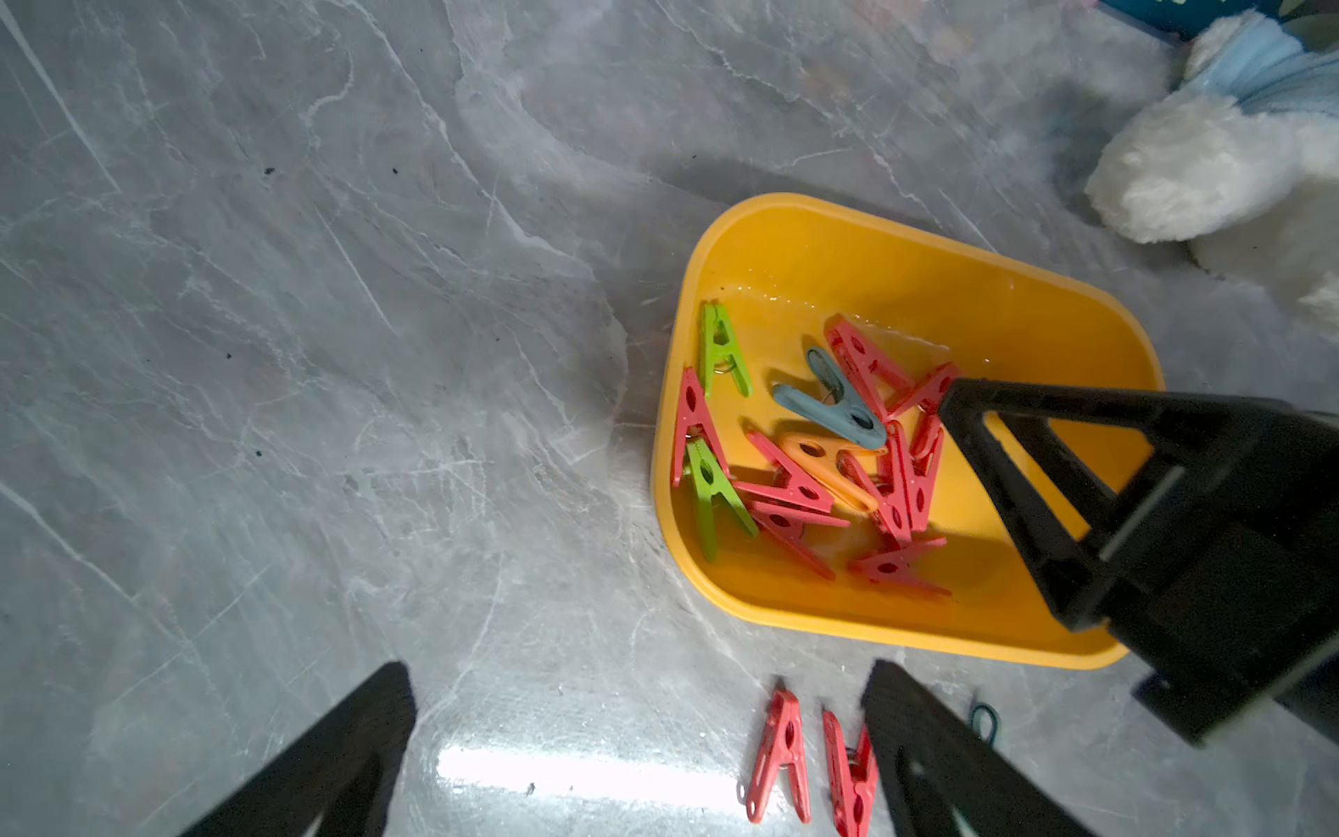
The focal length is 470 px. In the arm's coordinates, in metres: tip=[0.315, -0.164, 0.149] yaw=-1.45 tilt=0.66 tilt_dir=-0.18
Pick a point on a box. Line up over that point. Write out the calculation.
Box: pixel (870, 630)
Spot straight below the gripper: (586, 578)
Error right in the image ≈ 0.104 m
Error up in the image ≈ -0.012 m
Image right, in the arm's axes = (cos(yaw), sin(yaw)) = (cos(-1.45), sin(-1.45)) = (0.121, -0.993)
Image up, in the arm's axes = (-sin(yaw), cos(yaw)) = (0.993, 0.121)
Move = error right · image right + error up · image up = 0.104 · (0.121, -0.993) + (-0.012) · (0.993, 0.121) = (0.001, -0.105) m
Target = tip + move = (0.315, -0.164) + (0.001, -0.105) = (0.316, -0.269) m
Length of the move = √(0.001² + (-0.105)²) = 0.105 m
Lined up before moving (within 0.02 m)? 0.105 ≥ 0.02, so no
